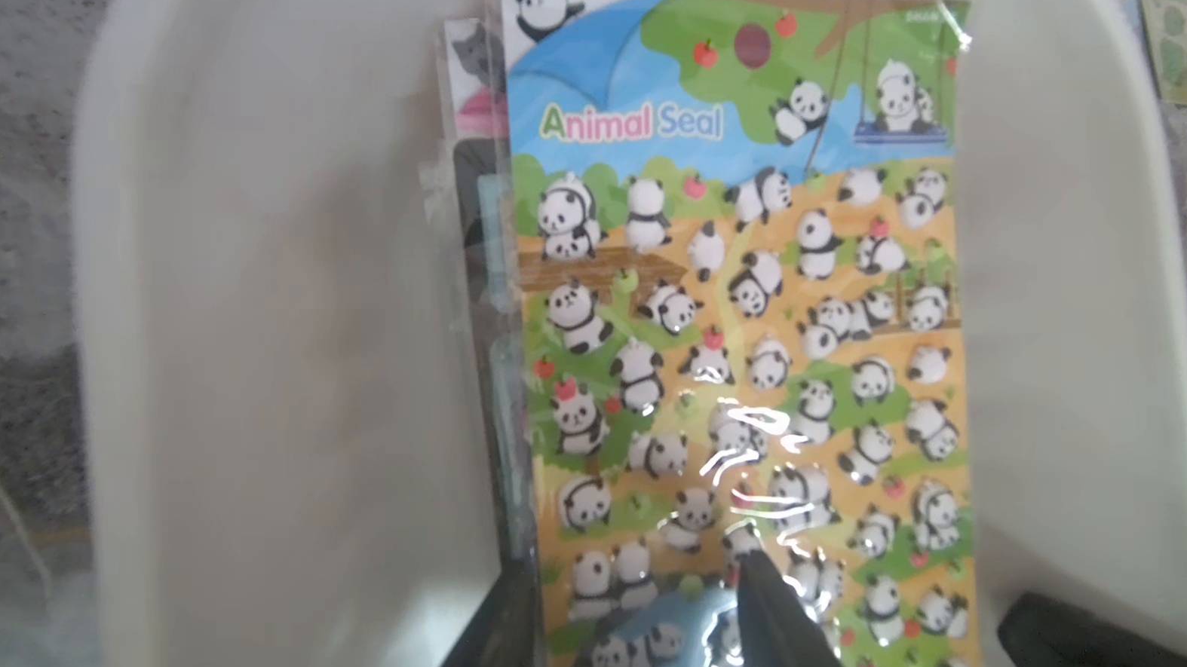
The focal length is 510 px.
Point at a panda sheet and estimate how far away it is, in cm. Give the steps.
Location: (734, 133)
Edges: (526, 355), (962, 341)
Size in pixels = sqrt((962 - 526)**2 + (355 - 341)**2) = 436 px
Physical size ~ 8.4 cm
Distance = focal length * physical size / size in pixels = 510 * 8.4 / 436 = 9.8 cm
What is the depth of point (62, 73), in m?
0.10
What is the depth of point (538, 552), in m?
0.09
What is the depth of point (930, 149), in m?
0.10
